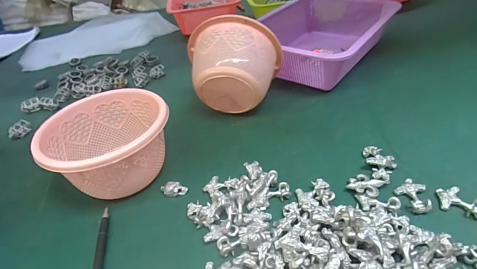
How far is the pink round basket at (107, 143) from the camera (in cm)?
37.5
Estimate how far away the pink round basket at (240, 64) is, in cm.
45.2
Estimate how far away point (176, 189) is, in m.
0.35
